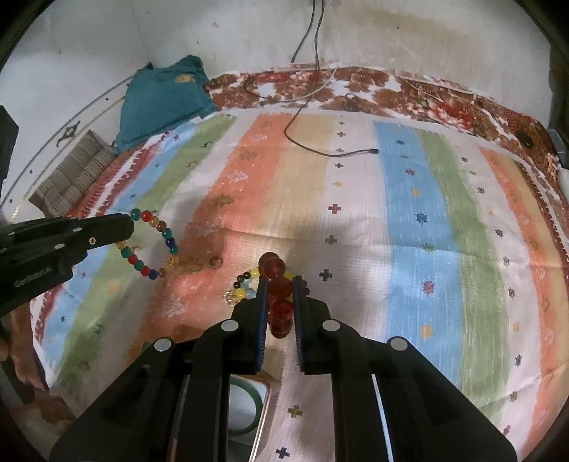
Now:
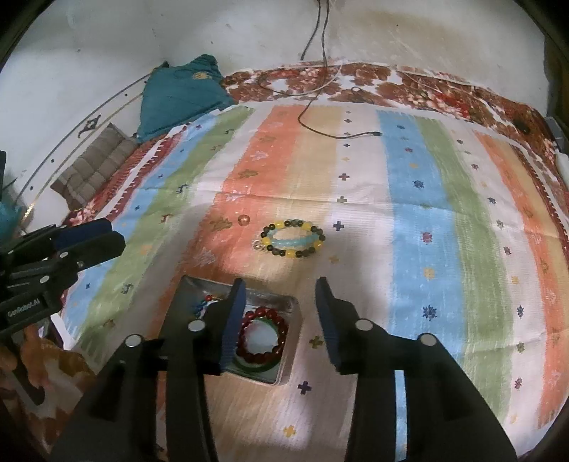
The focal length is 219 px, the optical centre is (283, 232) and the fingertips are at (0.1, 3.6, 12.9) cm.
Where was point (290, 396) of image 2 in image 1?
[268, 459]
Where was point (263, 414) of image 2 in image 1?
out of view
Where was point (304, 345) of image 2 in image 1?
[282, 413]
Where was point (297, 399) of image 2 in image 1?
out of view
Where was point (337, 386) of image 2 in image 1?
[315, 454]
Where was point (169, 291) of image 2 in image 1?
[137, 342]
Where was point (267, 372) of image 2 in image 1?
[244, 436]
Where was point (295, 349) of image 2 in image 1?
[272, 417]
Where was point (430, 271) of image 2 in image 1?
[427, 329]
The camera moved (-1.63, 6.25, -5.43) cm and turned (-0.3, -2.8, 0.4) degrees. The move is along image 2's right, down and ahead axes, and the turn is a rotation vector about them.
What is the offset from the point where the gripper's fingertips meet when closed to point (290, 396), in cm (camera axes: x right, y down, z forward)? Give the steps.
In image 1: (268, 459)
Lens distortion: too large to triangulate
Depth ~ 19.2 cm
Right of the camera ~ 0.7 cm
Down from the camera ~ 18.1 cm
From the fingertips = (right, down, depth) - fingertips = (0.7, 18.1, 19.2) - (0.1, 3.6, 12.9) = (0.6, 14.5, 6.3) cm
Between the fingers? no
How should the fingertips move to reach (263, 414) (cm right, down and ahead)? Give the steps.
In image 1: out of view, so can't triangulate
Depth ~ 17.8 cm
Right of the camera ~ -2.2 cm
Down from the camera ~ 20.0 cm
From the fingertips = (right, down, depth) - fingertips = (-2.2, 20.0, 17.8) - (0.1, 3.6, 12.9) = (-2.3, 16.4, 4.9) cm
Between the fingers? no
